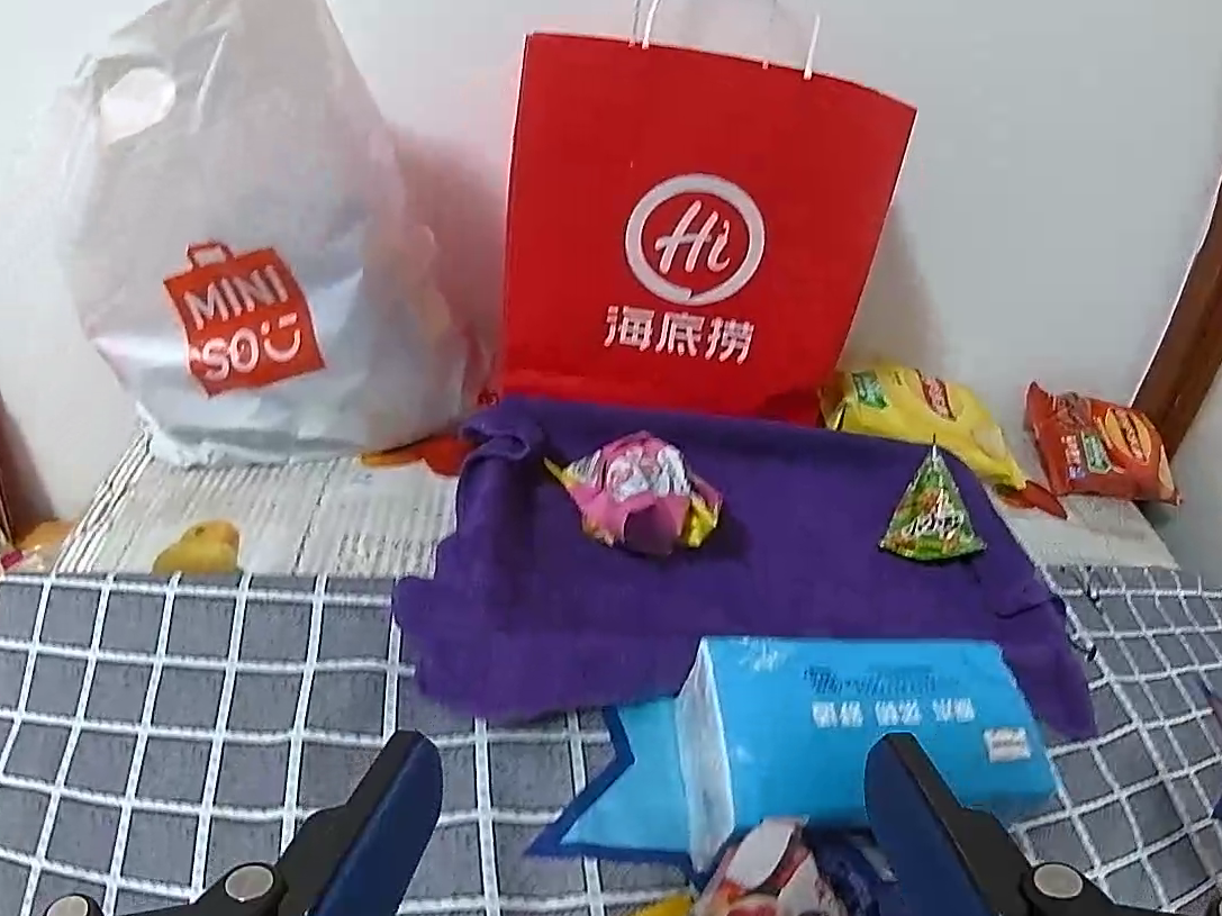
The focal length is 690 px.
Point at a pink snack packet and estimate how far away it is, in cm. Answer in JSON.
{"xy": [640, 490], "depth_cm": 33.0}
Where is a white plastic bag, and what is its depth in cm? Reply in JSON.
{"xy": [252, 254], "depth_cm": 29.9}
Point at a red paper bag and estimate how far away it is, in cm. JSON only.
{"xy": [702, 232], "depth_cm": 38.0}
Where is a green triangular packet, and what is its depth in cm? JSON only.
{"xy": [938, 507], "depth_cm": 41.4}
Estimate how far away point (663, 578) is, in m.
0.384
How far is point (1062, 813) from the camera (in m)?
0.307
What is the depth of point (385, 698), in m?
0.300
